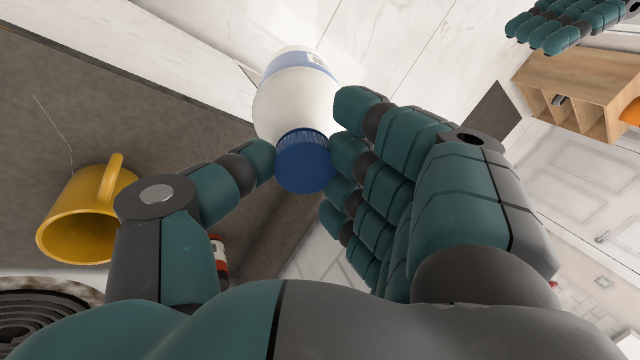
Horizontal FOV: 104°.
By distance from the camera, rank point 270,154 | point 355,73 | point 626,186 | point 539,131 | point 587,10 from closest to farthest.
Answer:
1. point 270,154
2. point 587,10
3. point 355,73
4. point 626,186
5. point 539,131

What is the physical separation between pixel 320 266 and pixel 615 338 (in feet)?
10.708

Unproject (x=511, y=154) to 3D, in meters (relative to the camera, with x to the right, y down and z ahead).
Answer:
(2.081, -0.277, 2.710)

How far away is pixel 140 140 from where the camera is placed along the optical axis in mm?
317

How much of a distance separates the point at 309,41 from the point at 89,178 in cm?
115.4

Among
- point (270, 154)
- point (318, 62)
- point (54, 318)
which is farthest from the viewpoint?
point (54, 318)

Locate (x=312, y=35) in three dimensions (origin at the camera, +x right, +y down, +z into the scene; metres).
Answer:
(-0.036, -0.691, 1.193)

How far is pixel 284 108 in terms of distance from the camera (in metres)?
0.190

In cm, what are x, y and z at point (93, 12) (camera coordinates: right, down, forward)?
(-44.1, -32.6, 48.6)

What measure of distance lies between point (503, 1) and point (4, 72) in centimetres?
218.6

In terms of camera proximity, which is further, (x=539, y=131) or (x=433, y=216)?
(x=539, y=131)

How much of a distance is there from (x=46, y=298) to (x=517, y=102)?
2.964m

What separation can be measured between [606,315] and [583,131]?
1.611m

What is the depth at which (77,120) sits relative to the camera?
279 mm

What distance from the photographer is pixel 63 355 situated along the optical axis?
38mm

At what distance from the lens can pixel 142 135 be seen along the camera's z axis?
1.032ft

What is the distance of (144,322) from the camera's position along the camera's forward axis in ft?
0.149

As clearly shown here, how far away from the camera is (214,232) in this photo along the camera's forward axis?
448mm

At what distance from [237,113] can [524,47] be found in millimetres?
2353

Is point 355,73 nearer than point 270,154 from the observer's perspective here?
No

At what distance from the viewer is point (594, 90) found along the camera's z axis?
5.252ft

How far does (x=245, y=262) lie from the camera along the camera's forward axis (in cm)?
51.4
